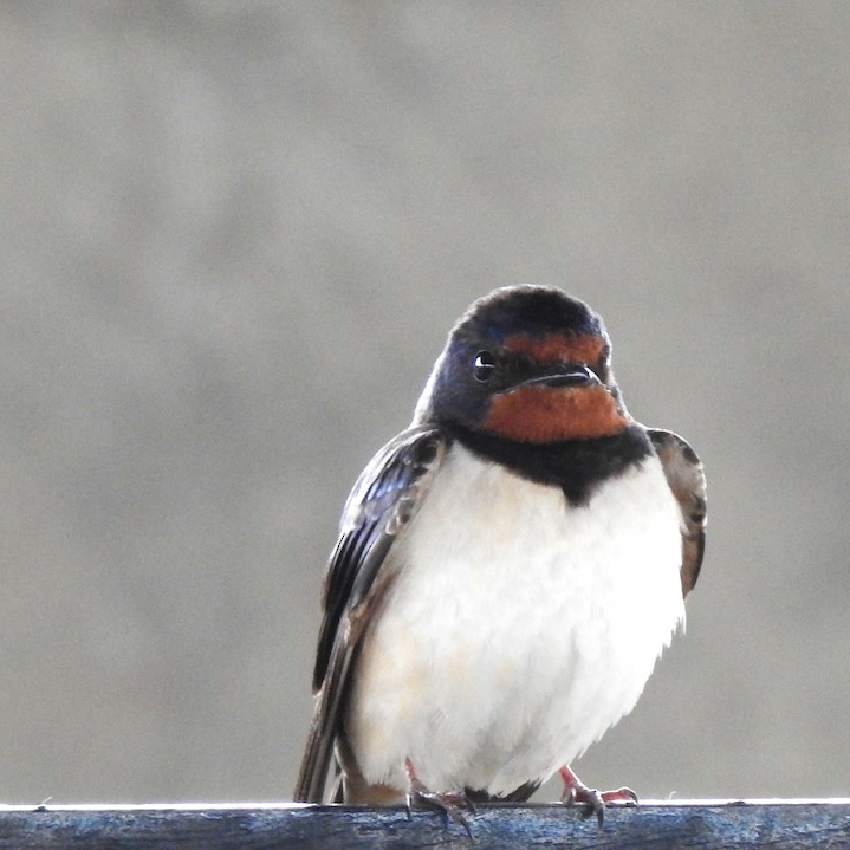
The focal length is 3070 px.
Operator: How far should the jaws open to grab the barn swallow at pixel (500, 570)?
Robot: 6.5 centimetres
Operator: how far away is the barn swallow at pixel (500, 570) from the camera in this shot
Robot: 55.6 centimetres
